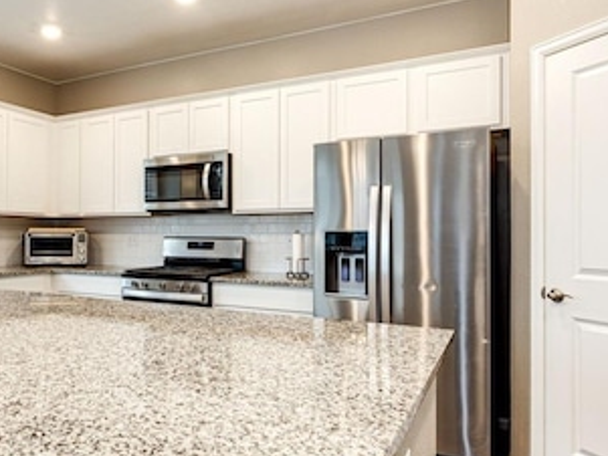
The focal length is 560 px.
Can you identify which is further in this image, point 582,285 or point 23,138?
point 23,138

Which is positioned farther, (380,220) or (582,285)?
(380,220)

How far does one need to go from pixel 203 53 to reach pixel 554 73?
2707mm

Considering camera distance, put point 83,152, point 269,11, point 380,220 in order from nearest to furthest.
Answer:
1. point 380,220
2. point 269,11
3. point 83,152

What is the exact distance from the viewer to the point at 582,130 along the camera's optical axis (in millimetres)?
2735

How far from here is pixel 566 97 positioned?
2.79 m

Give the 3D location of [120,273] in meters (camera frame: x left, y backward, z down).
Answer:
(1.41, -4.09, 0.35)

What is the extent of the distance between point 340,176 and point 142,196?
5.85 feet

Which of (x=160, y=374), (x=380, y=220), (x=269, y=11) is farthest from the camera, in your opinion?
(x=269, y=11)

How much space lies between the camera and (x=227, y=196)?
13.3 ft

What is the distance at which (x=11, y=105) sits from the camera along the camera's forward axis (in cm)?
420

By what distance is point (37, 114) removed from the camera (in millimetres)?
4464

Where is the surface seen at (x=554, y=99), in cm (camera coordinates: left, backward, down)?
(-108, -284, -58)

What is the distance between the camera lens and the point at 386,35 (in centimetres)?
405

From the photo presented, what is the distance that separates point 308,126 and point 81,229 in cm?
229

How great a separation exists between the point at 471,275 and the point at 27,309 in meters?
2.13

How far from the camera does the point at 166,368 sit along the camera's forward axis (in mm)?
1162

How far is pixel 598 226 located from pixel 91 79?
4.17 metres

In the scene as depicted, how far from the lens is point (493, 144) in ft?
10.3

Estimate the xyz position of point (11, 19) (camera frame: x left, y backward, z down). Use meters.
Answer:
(2.02, -3.54, -1.46)

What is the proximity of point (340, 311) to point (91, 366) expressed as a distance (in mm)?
2261

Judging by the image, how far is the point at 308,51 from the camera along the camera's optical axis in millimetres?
4269

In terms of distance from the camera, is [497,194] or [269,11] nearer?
[497,194]
